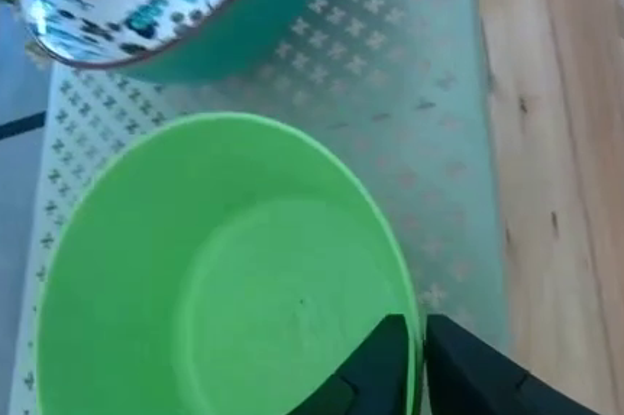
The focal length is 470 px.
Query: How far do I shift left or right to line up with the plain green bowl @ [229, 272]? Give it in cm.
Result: Roughly 5.5 cm left.
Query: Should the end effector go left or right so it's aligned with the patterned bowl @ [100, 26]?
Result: Left, that's it.
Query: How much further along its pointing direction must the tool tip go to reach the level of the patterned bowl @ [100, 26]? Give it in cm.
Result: 10.1 cm forward.
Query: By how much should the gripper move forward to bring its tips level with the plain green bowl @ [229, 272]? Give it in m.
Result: Around 0.038 m forward.
